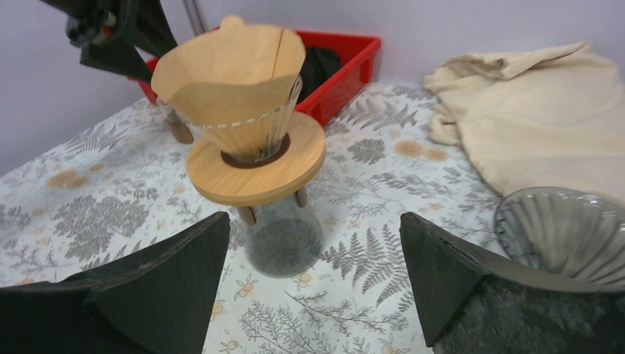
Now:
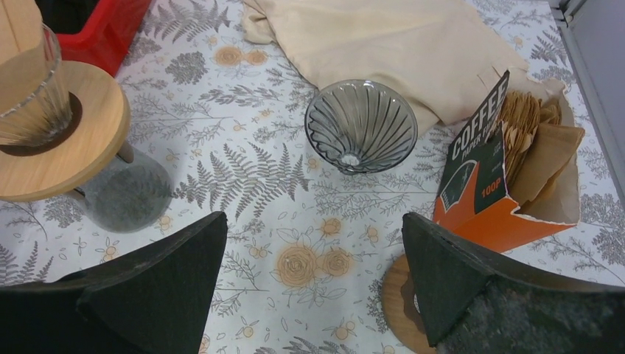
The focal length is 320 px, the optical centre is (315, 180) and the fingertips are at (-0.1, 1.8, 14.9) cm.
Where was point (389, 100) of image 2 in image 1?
[616, 226]
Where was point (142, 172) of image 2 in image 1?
[302, 225]
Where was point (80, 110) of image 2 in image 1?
[287, 146]
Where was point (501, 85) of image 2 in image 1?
out of view
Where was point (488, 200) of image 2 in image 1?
out of view
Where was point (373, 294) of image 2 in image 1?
out of view
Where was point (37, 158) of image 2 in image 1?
[243, 172]
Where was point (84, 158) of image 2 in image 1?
[277, 181]
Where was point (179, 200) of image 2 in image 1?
[324, 263]
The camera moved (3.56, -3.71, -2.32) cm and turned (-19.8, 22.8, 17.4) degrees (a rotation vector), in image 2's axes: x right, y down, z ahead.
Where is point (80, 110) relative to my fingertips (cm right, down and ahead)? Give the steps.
In image 1: (287, 146)
Lens distortion: small
Without the rotation = (287, 146) rotated by (19.8, -22.8, -17.4) degrees = (104, 47)
Disparity in y = 47 − 110 = -63 px
Pixels from centre = 47 − 180 = -133 px
Depth = (focal length × move down − pixels from centre × move ahead) / disparity = (320 × (-3.71) − (-133) × (-2.32)) / (-63) = (-1187.2 − 308.56) / (-63) = -1495.76 / (-63) = 23.7 cm
Right of the camera ≈ -17.6 cm
Down from the camera ≈ -5.3 cm
From the fingertips = (right, down, depth) − fingertips = (-17.6, -5.3, 23.7) − (-0.1, 1.8, 14.9) = (-17.5, -7.1, 8.8) cm
Is that point where the fingertips would close? no
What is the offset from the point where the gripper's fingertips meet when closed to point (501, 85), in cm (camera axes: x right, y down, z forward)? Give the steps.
In image 1: out of view, so can't triangulate
Estimated depth ≈ 28.6 cm
Right of the camera ≈ 16.8 cm
Down from the camera ≈ -8.6 cm
From the fingertips = (right, down, depth) − fingertips = (16.8, -8.6, 28.6) − (-0.1, 1.8, 14.9) = (16.9, -10.4, 13.7) cm
Is that point where the fingertips would close? no
